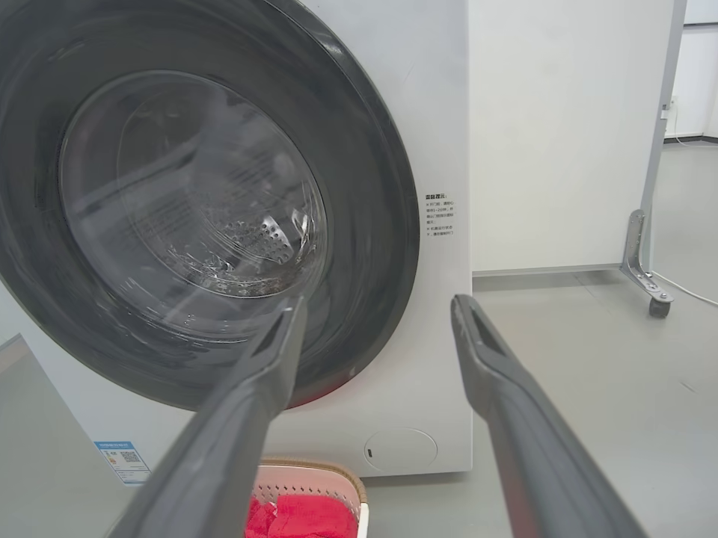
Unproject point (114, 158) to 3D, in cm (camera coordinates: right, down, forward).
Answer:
(-27.2, -12.2, 43.8)

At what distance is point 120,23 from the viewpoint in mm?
339

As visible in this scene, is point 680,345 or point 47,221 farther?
point 680,345

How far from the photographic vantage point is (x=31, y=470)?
77.1 cm

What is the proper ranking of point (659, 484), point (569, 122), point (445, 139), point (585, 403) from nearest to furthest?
point (445, 139), point (659, 484), point (585, 403), point (569, 122)

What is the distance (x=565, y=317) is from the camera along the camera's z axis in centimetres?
95.6

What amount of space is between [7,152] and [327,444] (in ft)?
1.748

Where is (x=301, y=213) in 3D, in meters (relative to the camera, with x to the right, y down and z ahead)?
(-0.067, -0.064, 0.439)

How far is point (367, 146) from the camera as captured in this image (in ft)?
1.190

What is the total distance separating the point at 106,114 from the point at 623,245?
1168 millimetres

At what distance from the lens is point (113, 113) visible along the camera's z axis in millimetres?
405

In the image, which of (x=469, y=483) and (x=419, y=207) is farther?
(x=469, y=483)

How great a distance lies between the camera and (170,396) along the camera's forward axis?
490 mm

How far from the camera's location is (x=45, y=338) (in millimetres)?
520

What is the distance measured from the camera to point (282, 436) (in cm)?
56.3

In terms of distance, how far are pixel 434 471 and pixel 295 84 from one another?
58.8 centimetres

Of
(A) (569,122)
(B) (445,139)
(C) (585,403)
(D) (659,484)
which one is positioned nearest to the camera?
(B) (445,139)

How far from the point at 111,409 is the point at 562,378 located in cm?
83.6

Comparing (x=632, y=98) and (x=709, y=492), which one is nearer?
(x=709, y=492)

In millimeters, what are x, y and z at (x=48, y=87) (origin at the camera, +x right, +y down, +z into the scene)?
(-298, -175, 379)

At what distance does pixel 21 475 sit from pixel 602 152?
59.82 inches

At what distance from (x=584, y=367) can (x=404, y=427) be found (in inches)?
19.18

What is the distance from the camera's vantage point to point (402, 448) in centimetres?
56.5
